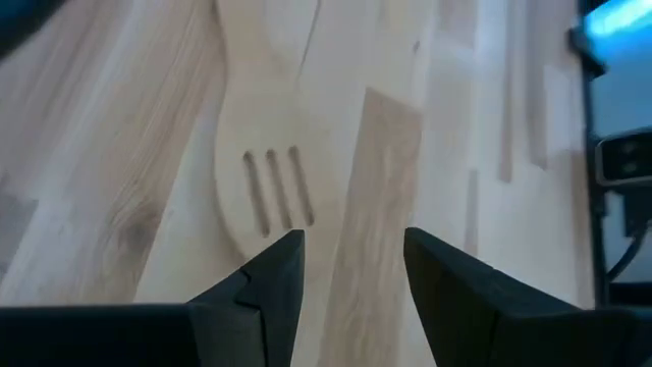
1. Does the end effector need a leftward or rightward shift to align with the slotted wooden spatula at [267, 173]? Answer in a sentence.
The lateral correction needed for the slotted wooden spatula at [267, 173] is to the left.
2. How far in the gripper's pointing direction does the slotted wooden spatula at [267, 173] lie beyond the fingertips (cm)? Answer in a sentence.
The forward distance from the fingertips along the approach axis to the slotted wooden spatula at [267, 173] is 6.4 cm.
